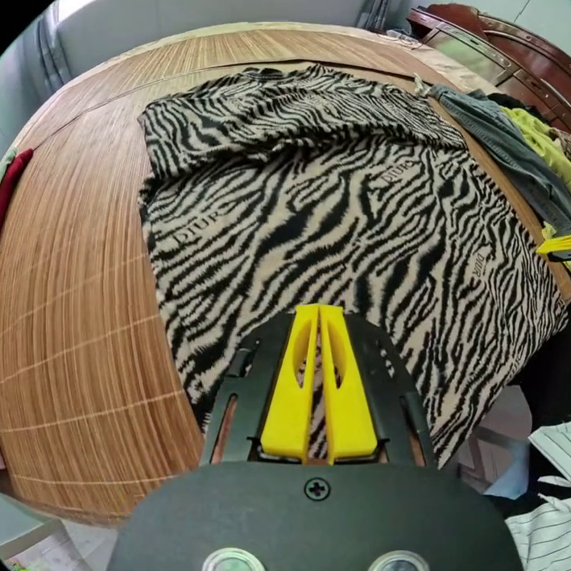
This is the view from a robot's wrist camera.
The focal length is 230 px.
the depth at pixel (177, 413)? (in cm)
In camera coordinates, pixel (177, 413) has a depth of 18.3 centimeters.
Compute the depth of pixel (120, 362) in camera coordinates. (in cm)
The distance between the lens and pixel (120, 362) is 20.0 centimeters.
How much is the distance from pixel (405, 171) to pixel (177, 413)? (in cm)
Straight-line distance, pixel (405, 171) to pixel (177, 413): 44.4 centimeters.
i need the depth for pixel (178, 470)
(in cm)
The distance from the camera to pixel (178, 470) is 16.1 centimeters.
